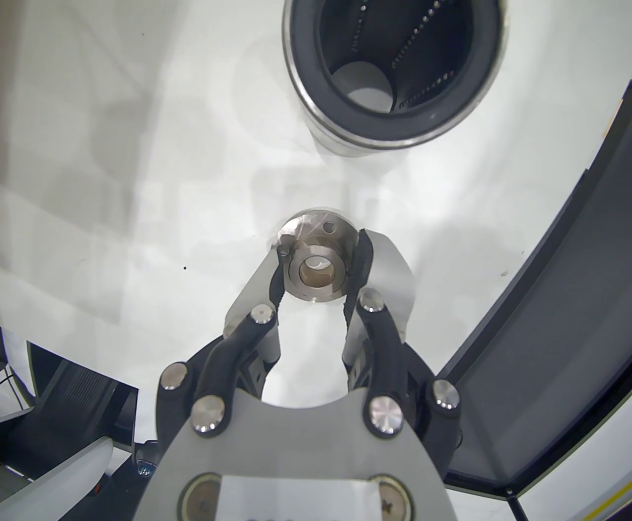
Operator: What distance separates the surface at (x=105, y=238) from the camera in millimetres?
Robot: 151
Operator: Under 300 mm from the camera, the surface at (x=440, y=266)? Write 1 for yes and 0 for no.
Robot: 1
Operator: closer to camera: the surface at (x=247, y=223) or the surface at (x=115, y=396)?
Robot: surface at (x=247, y=223)
